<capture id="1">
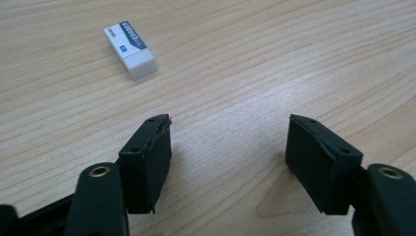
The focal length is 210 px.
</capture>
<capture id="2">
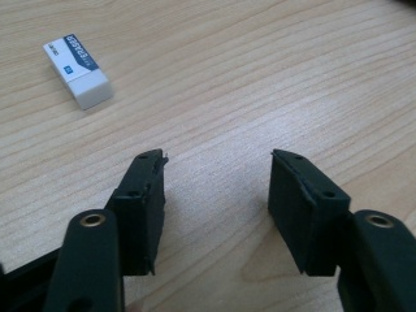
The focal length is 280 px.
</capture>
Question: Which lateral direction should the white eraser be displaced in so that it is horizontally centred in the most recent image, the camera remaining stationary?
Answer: right

